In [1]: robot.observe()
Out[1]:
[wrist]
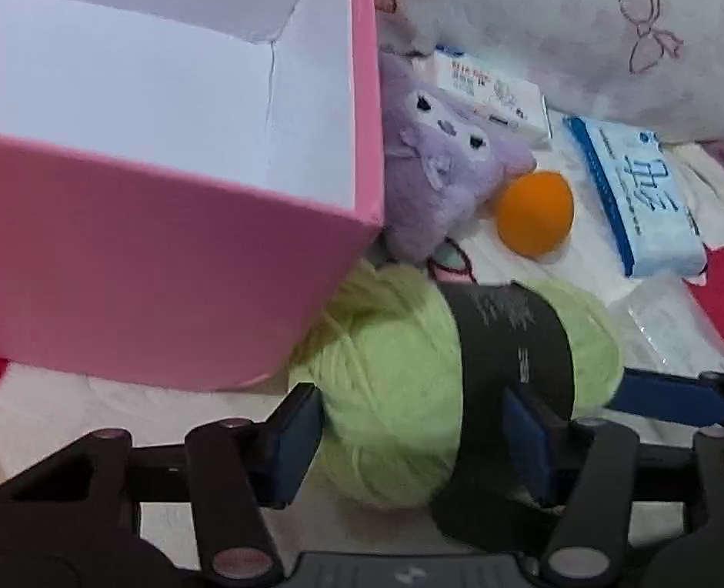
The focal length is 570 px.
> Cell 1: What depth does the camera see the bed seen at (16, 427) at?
Approximately 15.9cm.
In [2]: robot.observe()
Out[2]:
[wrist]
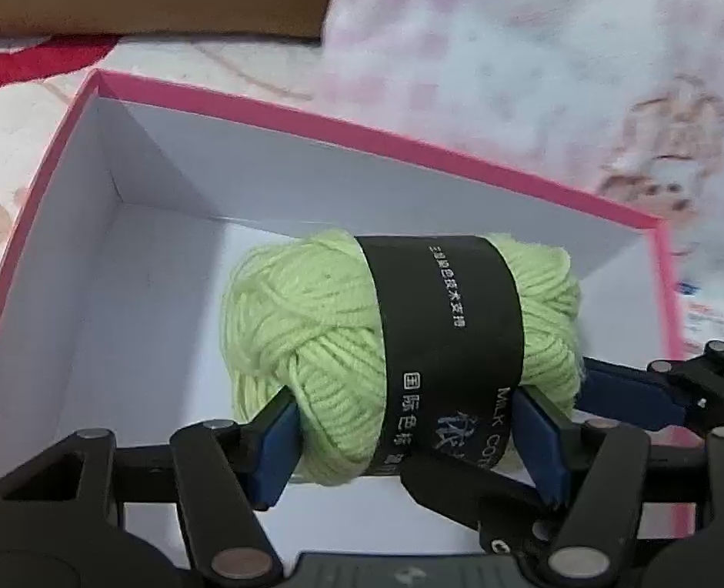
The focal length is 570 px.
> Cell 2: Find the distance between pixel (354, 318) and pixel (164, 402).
My estimate is 17.6cm.
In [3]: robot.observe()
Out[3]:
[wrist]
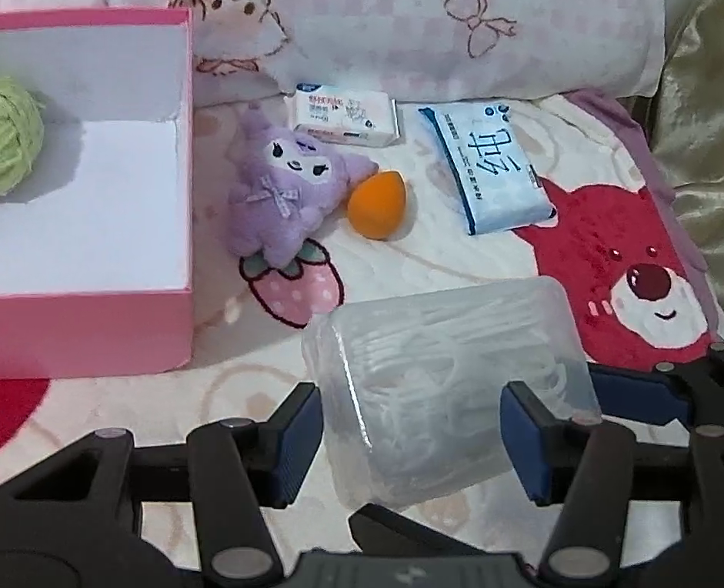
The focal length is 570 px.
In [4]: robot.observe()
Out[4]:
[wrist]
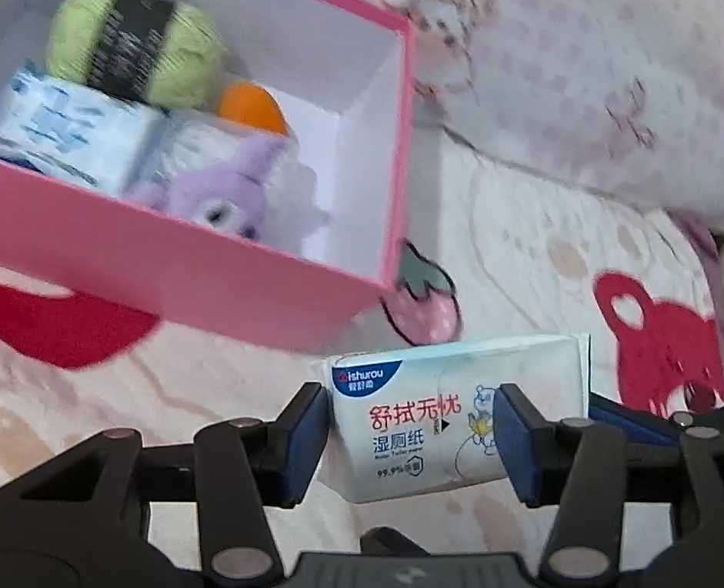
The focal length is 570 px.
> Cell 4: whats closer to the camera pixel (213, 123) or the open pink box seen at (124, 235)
The open pink box seen at (124, 235) is in front.
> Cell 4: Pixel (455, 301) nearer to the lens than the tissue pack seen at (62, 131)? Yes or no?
no
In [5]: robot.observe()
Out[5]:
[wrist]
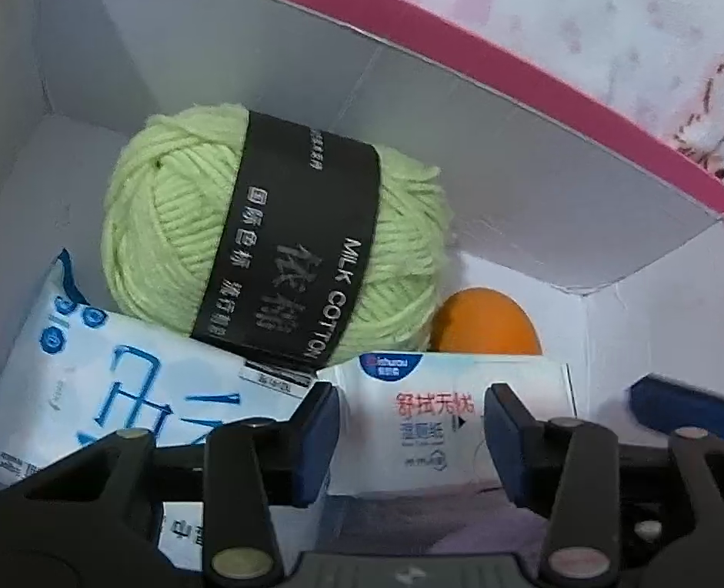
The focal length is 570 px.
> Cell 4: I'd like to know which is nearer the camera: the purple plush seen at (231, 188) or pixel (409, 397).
Pixel (409, 397) is closer to the camera.
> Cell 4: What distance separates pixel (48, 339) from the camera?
28.1cm or so.
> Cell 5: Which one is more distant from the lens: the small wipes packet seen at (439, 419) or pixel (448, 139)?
Pixel (448, 139), by depth.
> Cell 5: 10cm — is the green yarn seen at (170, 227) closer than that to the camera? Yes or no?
no
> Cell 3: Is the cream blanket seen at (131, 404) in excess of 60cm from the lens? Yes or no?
no
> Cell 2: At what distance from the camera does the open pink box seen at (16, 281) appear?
Depth: 18.4cm.
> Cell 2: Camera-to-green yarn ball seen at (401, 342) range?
It's 13.7cm away.
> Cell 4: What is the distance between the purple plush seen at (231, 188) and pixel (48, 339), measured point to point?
Roughly 13.2cm.
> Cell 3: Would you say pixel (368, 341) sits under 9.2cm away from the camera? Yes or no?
no
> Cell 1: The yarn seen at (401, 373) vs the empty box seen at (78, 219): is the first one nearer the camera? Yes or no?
no
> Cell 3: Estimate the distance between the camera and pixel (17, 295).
About 21.7cm from the camera.
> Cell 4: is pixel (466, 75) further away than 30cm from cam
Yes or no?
yes
